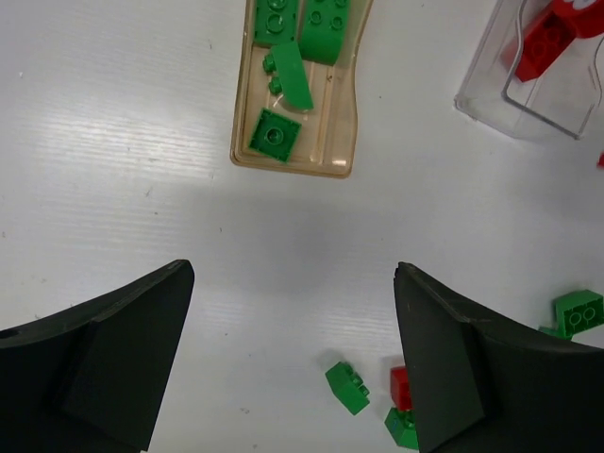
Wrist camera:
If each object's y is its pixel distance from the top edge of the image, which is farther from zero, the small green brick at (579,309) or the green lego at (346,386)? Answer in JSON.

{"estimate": "the green lego"}

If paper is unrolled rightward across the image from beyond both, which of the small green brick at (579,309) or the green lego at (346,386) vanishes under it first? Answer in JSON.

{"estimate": "the green lego"}

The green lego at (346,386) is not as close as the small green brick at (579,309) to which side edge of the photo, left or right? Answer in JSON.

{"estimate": "right"}

